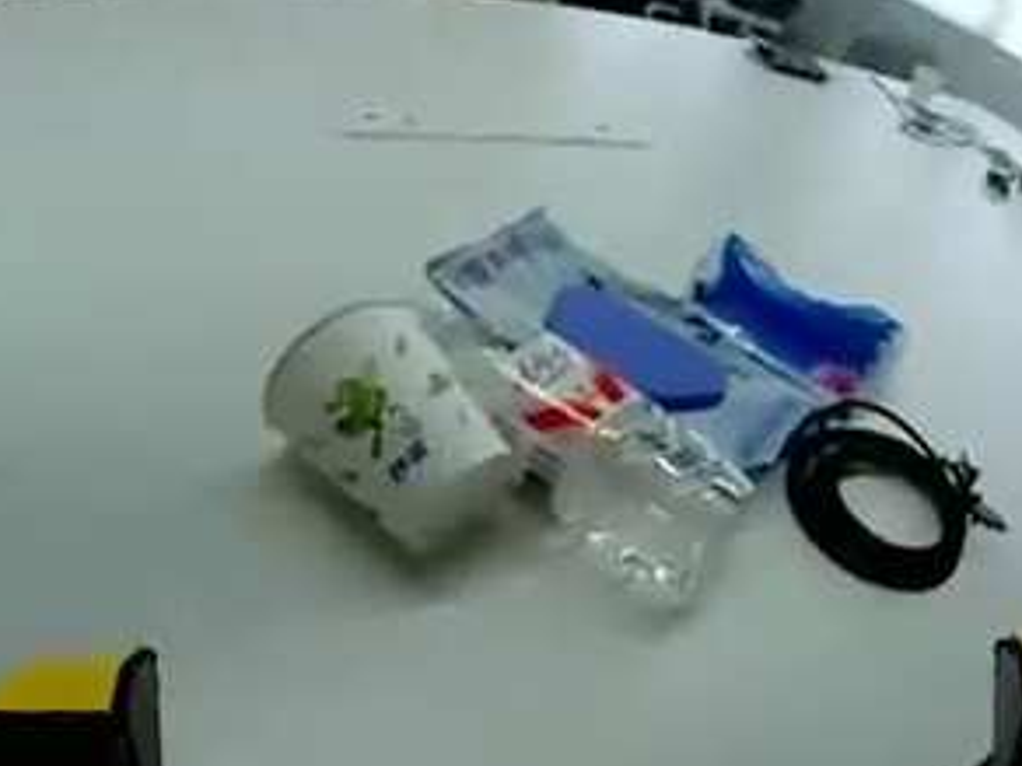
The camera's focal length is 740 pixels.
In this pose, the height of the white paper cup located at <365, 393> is 2.6 inches.
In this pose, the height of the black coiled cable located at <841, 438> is 0.7 inches.
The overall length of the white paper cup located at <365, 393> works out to 3.6 inches.
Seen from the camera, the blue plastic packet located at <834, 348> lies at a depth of 17.4 inches.
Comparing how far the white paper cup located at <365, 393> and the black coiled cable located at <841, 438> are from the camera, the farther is the black coiled cable.
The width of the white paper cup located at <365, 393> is 2.3 inches.
